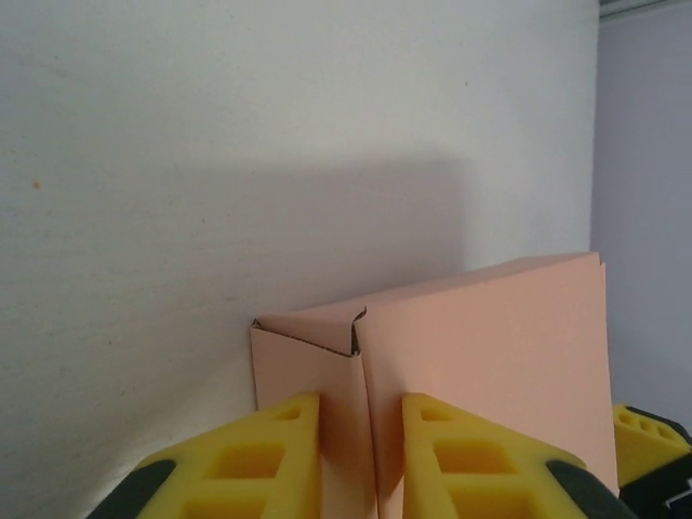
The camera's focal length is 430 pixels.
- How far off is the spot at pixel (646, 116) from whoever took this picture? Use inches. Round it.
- approx. 24in
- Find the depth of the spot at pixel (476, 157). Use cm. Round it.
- approx. 24cm
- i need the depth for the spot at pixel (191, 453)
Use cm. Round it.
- approx. 7cm
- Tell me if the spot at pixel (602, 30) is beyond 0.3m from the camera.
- yes
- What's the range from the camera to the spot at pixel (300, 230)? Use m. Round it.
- approx. 0.13m
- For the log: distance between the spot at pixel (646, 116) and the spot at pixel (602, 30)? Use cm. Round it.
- approx. 15cm
